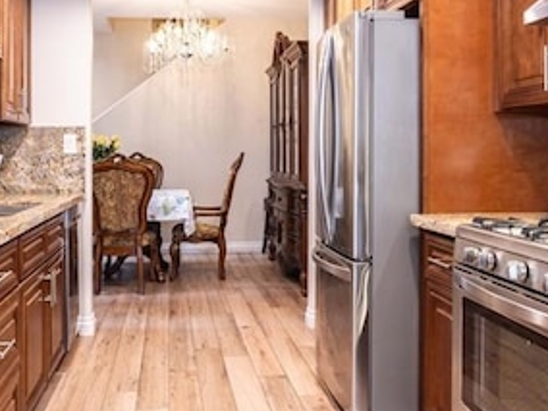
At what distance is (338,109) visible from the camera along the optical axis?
287cm

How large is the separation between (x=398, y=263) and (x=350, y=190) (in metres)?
0.37

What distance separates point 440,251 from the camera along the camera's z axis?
2.53 meters

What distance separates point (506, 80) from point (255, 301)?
2915 millimetres

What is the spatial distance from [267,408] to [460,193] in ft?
4.28

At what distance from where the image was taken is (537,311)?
1730 millimetres

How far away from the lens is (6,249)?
2237 mm

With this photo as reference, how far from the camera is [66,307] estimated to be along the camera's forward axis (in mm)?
3469

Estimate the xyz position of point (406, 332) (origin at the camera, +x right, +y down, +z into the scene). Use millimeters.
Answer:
(553, 533, 2776)

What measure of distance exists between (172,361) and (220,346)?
38cm

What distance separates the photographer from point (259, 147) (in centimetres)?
748

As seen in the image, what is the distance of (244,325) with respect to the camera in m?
4.37

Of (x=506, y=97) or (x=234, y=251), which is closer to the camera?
(x=506, y=97)

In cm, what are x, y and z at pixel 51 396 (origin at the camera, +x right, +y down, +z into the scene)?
(-108, 92, 307)

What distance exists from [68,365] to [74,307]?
1.29ft

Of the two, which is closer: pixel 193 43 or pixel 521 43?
pixel 521 43

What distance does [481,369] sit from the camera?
2084mm

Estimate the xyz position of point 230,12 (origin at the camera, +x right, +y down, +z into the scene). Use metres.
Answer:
(-0.47, -2.07, 6.64)

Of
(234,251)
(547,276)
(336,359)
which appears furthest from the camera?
(234,251)

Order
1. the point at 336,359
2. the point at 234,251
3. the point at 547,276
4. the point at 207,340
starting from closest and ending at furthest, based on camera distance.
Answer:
the point at 547,276 → the point at 336,359 → the point at 207,340 → the point at 234,251

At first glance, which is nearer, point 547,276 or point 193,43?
point 547,276

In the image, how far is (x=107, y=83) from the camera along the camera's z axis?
7.36m

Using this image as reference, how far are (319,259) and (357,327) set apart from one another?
1.68 ft
